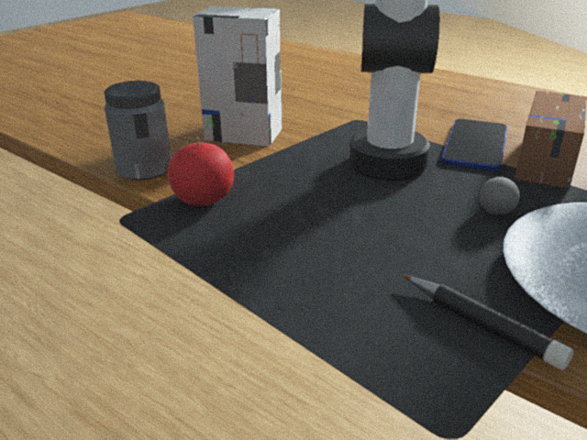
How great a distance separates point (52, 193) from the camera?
2191 millimetres

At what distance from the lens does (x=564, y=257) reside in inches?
21.56

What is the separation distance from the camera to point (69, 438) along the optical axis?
1.227m

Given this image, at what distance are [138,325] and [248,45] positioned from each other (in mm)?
1021

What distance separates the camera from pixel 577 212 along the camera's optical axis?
23.57 inches

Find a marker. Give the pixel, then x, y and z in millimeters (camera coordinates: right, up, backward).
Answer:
(496, 323), at (160, -81, -451)

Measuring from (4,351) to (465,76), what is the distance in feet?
4.189

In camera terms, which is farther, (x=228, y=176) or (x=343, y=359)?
(x=228, y=176)

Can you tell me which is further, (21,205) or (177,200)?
(21,205)

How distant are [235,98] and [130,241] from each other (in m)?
1.243

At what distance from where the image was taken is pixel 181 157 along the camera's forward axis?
61.4 centimetres

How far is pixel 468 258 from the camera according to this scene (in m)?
0.555

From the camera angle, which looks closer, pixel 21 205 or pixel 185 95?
pixel 185 95

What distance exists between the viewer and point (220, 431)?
4.070 feet

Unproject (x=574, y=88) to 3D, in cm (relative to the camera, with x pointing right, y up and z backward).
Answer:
(159.0, 74.4, -323.8)

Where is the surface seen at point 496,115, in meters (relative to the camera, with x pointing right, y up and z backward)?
(0.314, 0.161, -0.886)

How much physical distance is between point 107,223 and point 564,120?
1646mm

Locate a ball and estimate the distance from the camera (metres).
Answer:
(499,196), 0.600 metres

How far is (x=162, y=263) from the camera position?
1.786 metres
